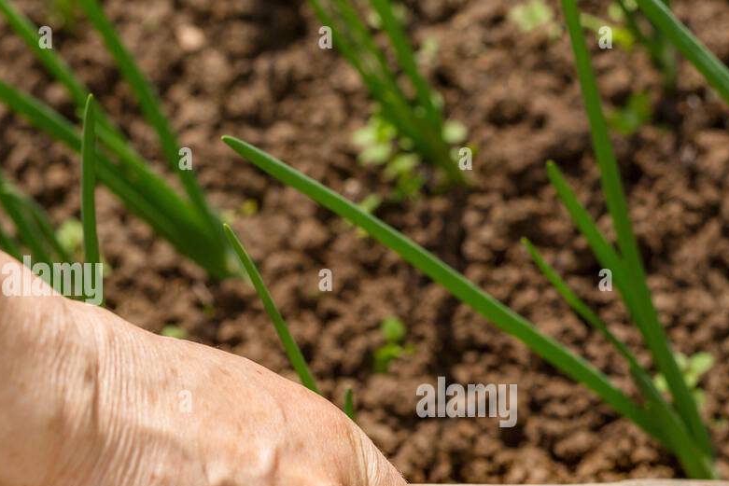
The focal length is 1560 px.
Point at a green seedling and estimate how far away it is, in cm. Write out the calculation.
Location: (478, 299)
Opposite edges: (227, 136), (710, 467)
Apparent span = √((710 - 227)² + (467 - 136)²) = 586 px
Real span ≈ 17.9 cm
Distance from the camera = focal length × real span / apparent span = 1560 × 17.9 / 586 = 47.7 cm
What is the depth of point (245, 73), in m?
0.68
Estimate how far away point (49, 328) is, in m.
0.37
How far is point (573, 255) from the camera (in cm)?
59.8
